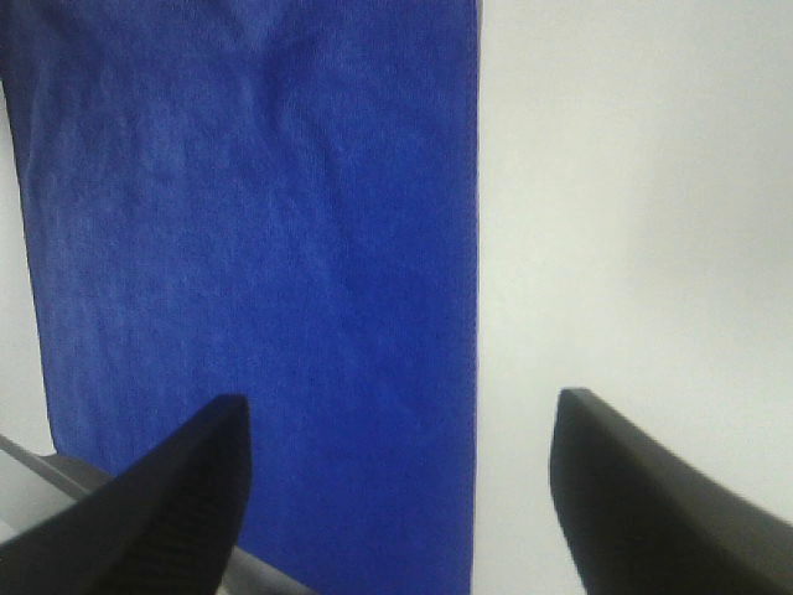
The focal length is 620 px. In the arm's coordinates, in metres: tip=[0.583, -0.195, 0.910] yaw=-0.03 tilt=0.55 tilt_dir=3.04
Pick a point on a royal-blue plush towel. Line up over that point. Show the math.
Royal-blue plush towel: pixel (245, 170)
Where the gripper would land: (597, 243)
Gap right in the picture ≈ -0.181 m
Gap up in the picture ≈ 0.016 m
Picture right, in the arm's axes = (cos(yaw), sin(yaw)) = (cos(-0.03), sin(-0.03)) = (1.000, -0.030)
Picture up, in the arm's axes = (-sin(yaw), cos(yaw)) = (0.030, 1.000)
Move = gap right × picture right + gap up × picture up = -0.181 × (1.000, -0.030) + 0.016 × (0.030, 1.000) = (-0.181, 0.021) m
New position = tip + move = (0.583, -0.195) + (-0.181, 0.021) = (0.402, -0.174) m
Distance to move = √((-0.181)² + 0.021²) = 0.182 m
Lined up already (within 0.02 m)? 0.182 ≥ 0.02, so no
